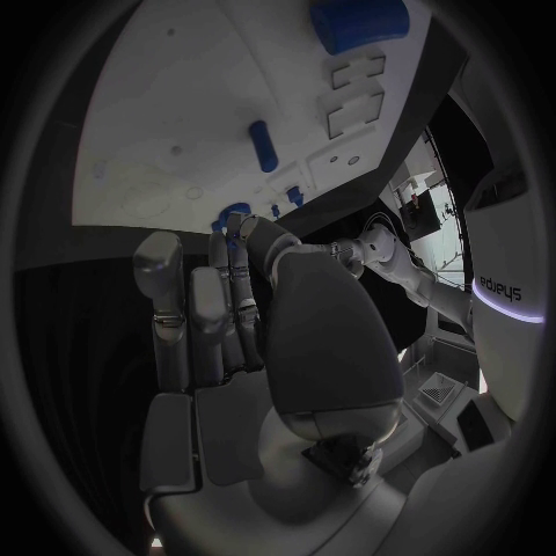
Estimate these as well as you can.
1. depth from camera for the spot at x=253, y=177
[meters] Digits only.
0.190
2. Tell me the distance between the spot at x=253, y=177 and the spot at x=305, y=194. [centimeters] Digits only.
14.9
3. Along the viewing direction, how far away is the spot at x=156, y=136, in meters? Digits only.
0.077
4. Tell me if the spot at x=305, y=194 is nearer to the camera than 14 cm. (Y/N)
N
